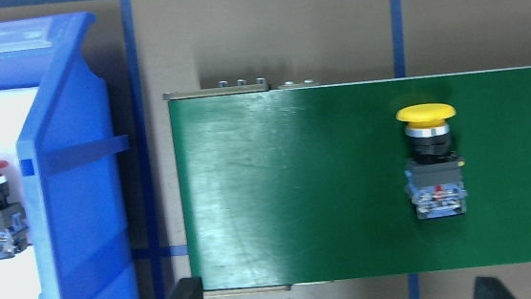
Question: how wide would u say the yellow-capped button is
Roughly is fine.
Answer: 2 cm.

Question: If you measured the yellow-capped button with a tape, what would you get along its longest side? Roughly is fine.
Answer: 4 cm.

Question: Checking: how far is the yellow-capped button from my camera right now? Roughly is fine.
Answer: 32 cm.

